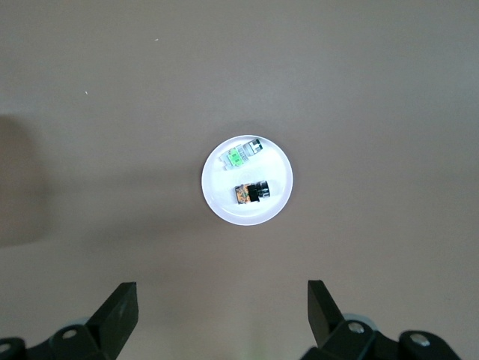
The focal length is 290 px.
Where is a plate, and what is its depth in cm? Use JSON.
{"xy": [270, 165], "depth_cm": 59.5}
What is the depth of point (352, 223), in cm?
63.4
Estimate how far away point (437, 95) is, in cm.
60.0
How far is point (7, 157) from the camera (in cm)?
55.8
